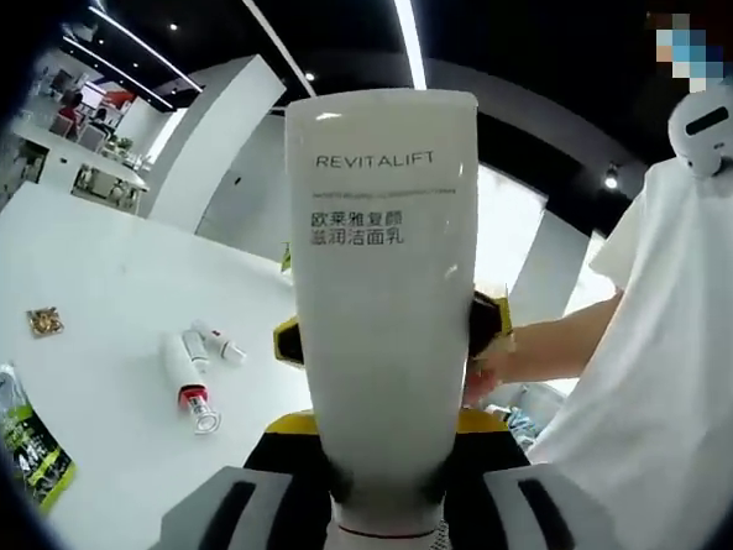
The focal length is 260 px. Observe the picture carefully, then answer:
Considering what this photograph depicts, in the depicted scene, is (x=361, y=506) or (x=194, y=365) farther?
(x=194, y=365)

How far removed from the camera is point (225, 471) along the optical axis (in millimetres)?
50

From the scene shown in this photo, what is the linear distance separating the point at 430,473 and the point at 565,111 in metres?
2.598

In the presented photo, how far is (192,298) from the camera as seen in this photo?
0.529 m

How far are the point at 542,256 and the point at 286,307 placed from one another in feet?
8.462

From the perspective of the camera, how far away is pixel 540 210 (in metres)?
2.386

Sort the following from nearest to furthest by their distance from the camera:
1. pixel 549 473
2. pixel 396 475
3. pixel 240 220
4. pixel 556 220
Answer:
pixel 549 473
pixel 396 475
pixel 556 220
pixel 240 220

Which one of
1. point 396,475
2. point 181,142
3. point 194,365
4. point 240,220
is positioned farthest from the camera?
point 240,220

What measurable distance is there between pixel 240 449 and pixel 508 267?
2716mm

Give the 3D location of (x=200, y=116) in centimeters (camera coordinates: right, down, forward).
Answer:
(-168.6, -160.5, 187.3)

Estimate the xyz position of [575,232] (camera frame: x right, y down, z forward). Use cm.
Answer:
(235.6, -51.9, 224.4)

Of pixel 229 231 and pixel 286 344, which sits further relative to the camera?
pixel 229 231

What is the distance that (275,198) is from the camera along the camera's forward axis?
3.012 metres

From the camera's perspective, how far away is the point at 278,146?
3.155m

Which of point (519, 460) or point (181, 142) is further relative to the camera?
point (181, 142)

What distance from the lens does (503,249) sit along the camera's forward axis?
96.05 inches

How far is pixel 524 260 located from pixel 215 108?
3557mm

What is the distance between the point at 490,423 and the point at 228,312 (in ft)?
2.115

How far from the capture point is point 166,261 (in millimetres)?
613

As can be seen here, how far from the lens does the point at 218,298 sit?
62.2 centimetres

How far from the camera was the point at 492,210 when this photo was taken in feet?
8.280

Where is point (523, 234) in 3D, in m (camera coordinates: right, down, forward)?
(1.674, -0.460, 2.419)

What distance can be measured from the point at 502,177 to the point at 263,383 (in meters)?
3.059
